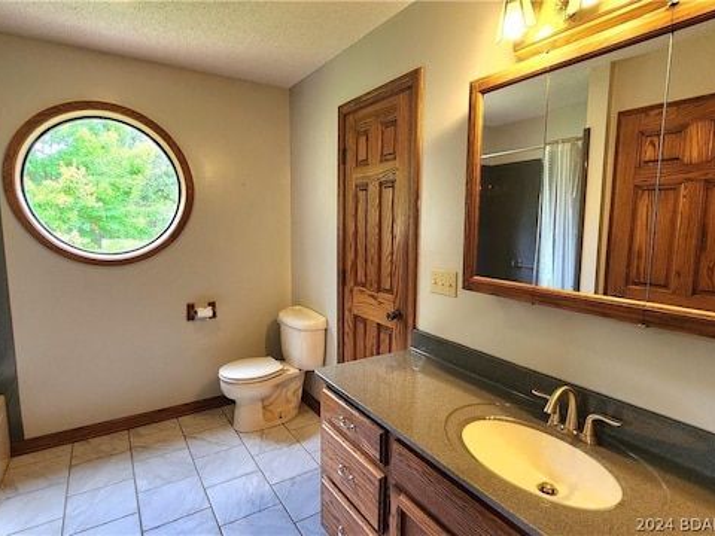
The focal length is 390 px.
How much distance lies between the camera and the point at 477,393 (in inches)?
56.7

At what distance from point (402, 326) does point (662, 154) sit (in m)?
1.25

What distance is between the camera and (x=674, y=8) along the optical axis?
3.19 feet

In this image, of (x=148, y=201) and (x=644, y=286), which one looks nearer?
(x=644, y=286)

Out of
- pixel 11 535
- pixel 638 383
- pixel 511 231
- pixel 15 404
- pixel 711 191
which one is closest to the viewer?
pixel 711 191

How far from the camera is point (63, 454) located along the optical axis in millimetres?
2288

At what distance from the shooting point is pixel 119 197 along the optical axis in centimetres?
250

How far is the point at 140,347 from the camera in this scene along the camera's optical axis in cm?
258

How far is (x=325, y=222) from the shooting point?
2578mm

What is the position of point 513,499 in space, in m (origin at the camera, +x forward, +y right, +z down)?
(0.88, 0.35, 0.52)

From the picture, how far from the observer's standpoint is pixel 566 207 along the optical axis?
1.25 metres

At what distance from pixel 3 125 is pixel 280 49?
1.56 metres

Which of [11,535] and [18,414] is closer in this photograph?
[11,535]

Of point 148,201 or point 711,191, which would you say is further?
point 148,201

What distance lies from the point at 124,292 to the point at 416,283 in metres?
1.88

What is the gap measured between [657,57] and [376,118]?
127cm

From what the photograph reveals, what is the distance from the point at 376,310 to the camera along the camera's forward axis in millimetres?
2163

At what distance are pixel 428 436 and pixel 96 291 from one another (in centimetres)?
225

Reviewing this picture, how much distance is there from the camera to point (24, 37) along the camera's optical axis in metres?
2.08

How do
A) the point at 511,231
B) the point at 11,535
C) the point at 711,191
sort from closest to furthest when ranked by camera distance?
the point at 711,191 < the point at 511,231 < the point at 11,535

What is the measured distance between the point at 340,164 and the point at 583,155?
1.44 meters

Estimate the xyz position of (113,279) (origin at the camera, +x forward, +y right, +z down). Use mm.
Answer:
(2447, -1542, 71)

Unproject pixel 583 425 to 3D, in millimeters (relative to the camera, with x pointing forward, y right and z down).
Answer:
(1211, 686, 478)
